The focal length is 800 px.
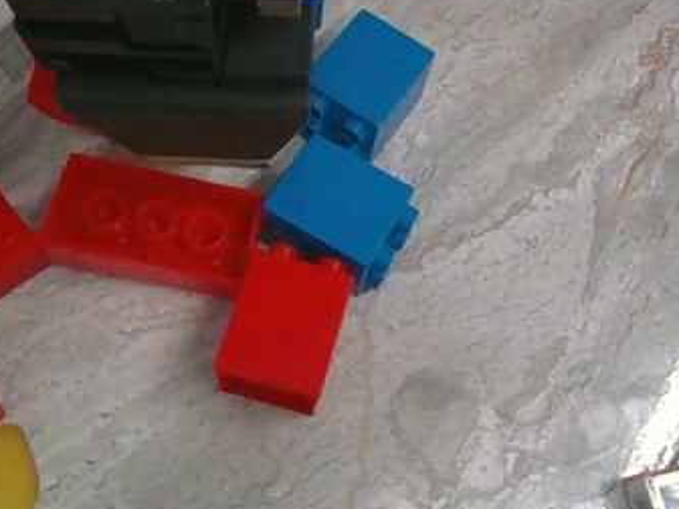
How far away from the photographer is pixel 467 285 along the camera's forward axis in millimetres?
280

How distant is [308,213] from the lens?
251mm

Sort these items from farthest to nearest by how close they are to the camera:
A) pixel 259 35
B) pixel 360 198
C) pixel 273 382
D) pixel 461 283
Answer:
pixel 461 283
pixel 360 198
pixel 273 382
pixel 259 35

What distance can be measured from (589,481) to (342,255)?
0.110 metres

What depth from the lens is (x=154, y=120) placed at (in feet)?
0.652

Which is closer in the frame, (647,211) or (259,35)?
(259,35)

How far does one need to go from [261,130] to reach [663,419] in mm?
172

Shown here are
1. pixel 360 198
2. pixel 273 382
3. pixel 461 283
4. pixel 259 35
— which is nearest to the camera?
pixel 259 35

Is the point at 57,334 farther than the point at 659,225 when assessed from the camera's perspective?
No

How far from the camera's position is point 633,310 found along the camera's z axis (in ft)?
0.925

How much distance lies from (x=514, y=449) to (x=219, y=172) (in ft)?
0.455

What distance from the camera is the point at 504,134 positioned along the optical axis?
11.91 inches

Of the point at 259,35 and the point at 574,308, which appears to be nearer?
the point at 259,35

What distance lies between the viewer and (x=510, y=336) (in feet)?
0.902

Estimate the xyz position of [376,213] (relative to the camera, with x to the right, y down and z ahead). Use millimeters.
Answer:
(12, -13, 253)

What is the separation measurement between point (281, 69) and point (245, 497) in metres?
0.135

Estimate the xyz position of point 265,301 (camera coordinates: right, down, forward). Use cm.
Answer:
(-2.1, 1.3, 24.0)

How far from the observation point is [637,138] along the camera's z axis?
307 mm

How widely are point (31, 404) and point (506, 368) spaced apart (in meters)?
0.151

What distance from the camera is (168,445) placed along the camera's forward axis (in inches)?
10.03

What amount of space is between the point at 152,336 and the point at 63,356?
27mm

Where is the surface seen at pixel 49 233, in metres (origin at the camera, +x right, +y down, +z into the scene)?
(-0.088, -0.007, 0.252)

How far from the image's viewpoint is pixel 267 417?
0.853 ft
